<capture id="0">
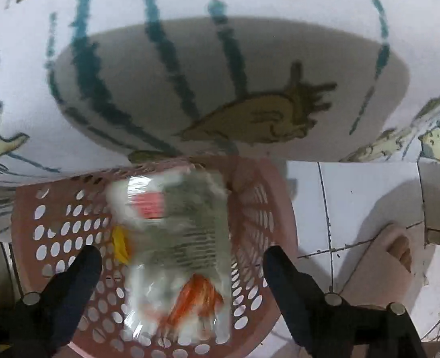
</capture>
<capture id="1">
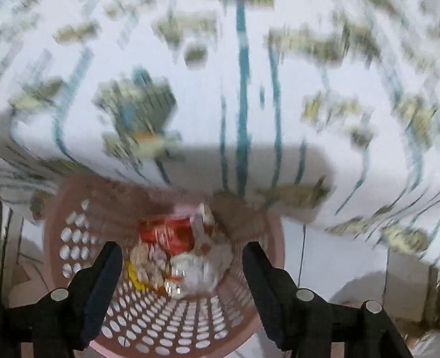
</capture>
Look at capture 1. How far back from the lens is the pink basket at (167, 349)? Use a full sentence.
The camera sees the pink basket at (167, 349) at a depth of 209 millimeters.

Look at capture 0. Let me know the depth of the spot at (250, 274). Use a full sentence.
The range from the camera to the spot at (250, 274) is 223 millimeters.

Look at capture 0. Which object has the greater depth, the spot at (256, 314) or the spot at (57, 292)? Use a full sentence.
For the spot at (256, 314) versus the spot at (57, 292), the deeper object is the spot at (256, 314).

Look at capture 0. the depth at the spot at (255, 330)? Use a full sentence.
The range from the camera to the spot at (255, 330) is 145 millimeters.

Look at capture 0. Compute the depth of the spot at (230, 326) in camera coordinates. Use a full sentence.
The spot at (230, 326) appears at a camera distance of 182 millimeters.

